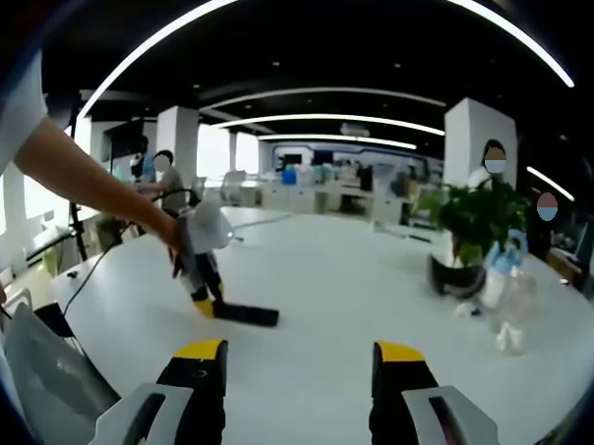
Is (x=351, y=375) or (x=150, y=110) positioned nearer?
(x=351, y=375)

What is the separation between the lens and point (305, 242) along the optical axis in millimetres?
747

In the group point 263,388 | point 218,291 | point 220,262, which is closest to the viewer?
point 263,388

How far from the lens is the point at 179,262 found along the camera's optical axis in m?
0.28

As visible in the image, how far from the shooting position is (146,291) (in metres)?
0.37

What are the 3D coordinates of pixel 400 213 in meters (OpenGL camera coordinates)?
(1.403, 0.145, -2.581)

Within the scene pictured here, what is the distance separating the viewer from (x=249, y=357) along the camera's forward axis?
0.25m

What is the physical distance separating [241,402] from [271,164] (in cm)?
567.4

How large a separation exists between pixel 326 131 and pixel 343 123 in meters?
0.52

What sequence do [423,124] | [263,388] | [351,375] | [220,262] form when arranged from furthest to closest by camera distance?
[423,124]
[220,262]
[351,375]
[263,388]

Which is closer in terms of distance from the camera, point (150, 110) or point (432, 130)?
point (150, 110)

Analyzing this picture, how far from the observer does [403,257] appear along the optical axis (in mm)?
634

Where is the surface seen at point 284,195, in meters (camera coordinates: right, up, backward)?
(-0.177, 0.385, -2.999)

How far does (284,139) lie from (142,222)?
5630 mm

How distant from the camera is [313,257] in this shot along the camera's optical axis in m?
0.61

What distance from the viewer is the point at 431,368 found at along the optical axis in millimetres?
207

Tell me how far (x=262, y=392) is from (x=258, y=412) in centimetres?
3.1

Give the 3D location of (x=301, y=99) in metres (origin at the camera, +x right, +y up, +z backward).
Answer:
(0.091, 2.696, -3.976)

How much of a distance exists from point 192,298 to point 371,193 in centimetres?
317.8

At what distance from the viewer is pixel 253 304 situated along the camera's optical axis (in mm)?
382

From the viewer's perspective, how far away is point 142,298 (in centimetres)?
34.6

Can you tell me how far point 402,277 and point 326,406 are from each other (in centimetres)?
41.8
